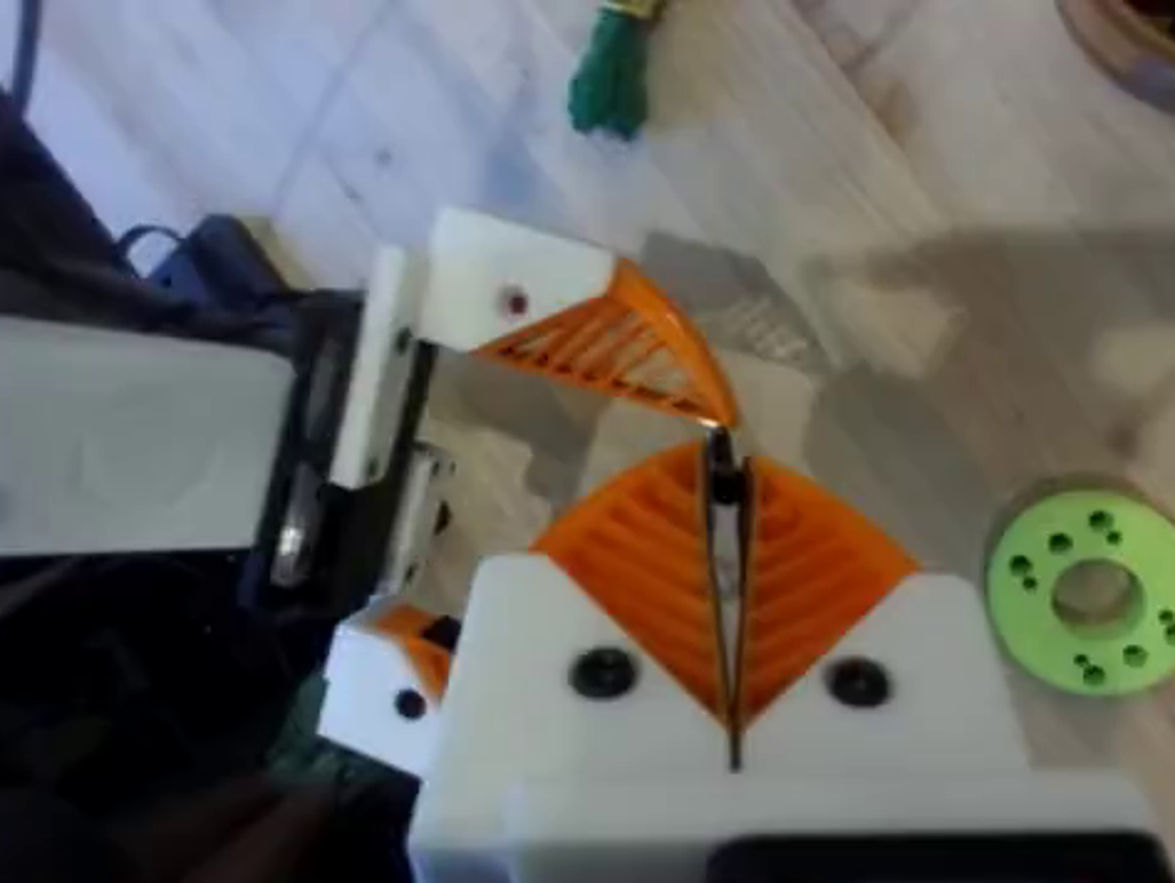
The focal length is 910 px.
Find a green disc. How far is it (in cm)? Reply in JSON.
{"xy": [1089, 532], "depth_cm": 38.7}
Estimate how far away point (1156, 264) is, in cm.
38.1
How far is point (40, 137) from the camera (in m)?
0.49
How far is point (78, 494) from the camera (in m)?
0.22
